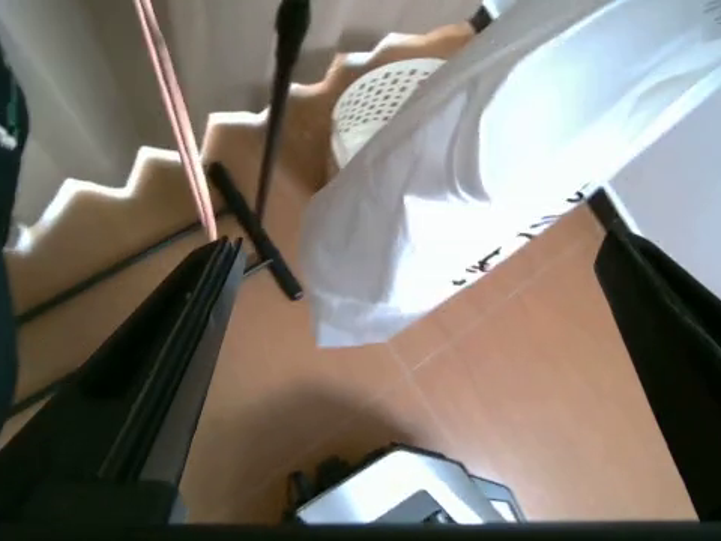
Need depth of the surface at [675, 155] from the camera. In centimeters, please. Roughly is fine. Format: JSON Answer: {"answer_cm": 122}
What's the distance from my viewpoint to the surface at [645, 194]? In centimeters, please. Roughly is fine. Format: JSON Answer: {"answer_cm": 135}
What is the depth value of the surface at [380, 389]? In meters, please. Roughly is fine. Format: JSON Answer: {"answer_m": 1.23}
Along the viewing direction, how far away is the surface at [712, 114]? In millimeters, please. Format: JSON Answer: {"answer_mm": 1098}
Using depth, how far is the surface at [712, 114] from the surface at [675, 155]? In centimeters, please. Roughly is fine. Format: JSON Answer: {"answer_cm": 14}
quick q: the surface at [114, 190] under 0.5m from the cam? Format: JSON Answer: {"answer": false}
